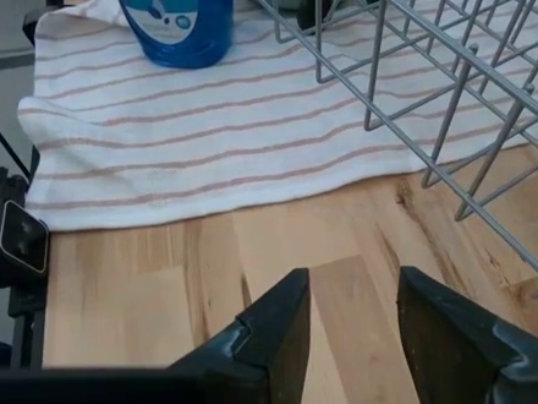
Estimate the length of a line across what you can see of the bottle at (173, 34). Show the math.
Actual span ≈ 9.0 cm
Edges: (136, 34), (231, 34)
Span in pixels = 231 - 136 = 95 px
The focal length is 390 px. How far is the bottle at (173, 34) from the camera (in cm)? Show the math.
Depth = focal length * actual span / span in pixels = 390 * 9.0 / 95 = 36.9 cm
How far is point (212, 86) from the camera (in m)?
0.394
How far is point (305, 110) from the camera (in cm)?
37.7
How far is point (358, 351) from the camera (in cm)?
26.3
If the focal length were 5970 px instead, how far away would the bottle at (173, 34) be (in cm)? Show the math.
Depth = focal length * actual span / span in pixels = 5970 * 9.0 / 95 = 565.6 cm
